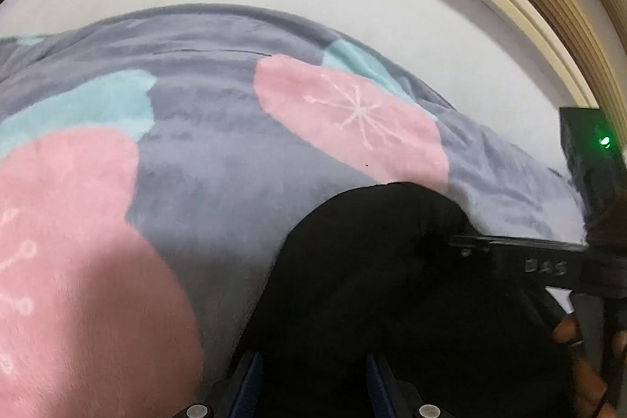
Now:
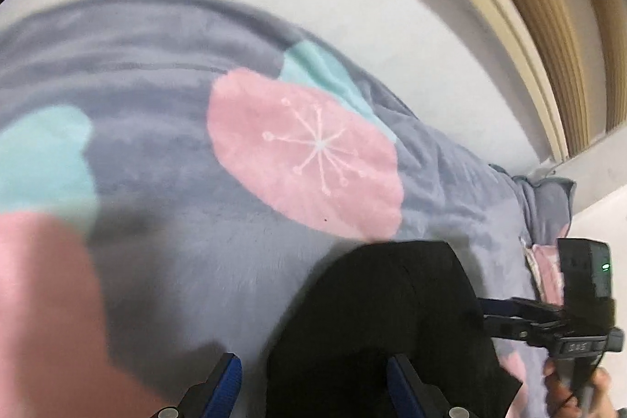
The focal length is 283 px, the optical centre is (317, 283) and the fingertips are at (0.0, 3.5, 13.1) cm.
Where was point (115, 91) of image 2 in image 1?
[176, 61]
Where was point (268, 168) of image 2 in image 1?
[309, 119]
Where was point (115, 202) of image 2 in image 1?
[169, 123]
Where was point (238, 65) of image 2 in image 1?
[281, 53]
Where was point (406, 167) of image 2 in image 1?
[451, 143]
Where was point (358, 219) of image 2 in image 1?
[403, 174]
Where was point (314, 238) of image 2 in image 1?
[351, 173]
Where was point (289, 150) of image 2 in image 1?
[329, 110]
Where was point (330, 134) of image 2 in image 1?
[369, 104]
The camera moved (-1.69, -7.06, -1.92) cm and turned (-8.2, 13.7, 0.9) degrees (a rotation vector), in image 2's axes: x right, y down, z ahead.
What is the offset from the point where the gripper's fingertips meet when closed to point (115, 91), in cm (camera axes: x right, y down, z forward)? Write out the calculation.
In image 1: (176, 61)
Lens distortion: too large to triangulate
Estimated depth ≈ 11.6 cm
Right of the camera ≈ -13.2 cm
Down from the camera ≈ -12.6 cm
Offset = (right, down, depth) − fingertips = (-13.2, -12.6, 11.6) − (0.0, 3.5, 13.1) = (-13.2, -16.1, -1.5) cm
Between the fingers? no
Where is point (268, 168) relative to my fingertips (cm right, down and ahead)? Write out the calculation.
In image 1: (309, 119)
Lens distortion: too large to triangulate
Estimated depth ≈ 18.0 cm
Right of the camera ≈ -3.3 cm
Down from the camera ≈ -7.8 cm
Offset = (right, down, depth) − fingertips = (-3.3, -7.8, 18.0) − (0.0, 3.5, 13.1) = (-3.3, -11.3, 4.9) cm
Between the fingers? no
